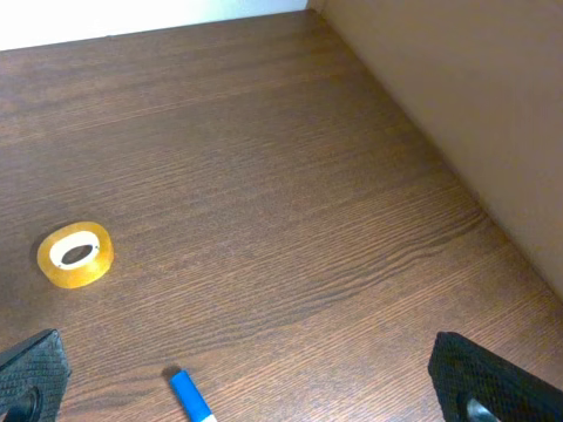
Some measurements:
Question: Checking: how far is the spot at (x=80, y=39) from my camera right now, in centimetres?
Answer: 46.0 centimeters or so.

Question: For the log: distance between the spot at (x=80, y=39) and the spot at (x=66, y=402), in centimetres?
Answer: That's roughly 42.0 centimeters.

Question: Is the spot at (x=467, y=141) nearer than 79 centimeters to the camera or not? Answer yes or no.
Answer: Yes.

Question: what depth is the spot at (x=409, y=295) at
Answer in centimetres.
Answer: 38.2 centimeters from the camera.

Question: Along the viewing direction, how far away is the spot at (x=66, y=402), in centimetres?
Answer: Estimated at 26.5 centimeters.

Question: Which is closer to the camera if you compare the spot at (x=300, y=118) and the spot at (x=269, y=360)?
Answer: I'd say the spot at (x=269, y=360).

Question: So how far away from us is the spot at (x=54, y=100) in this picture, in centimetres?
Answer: 40.1 centimeters from the camera.

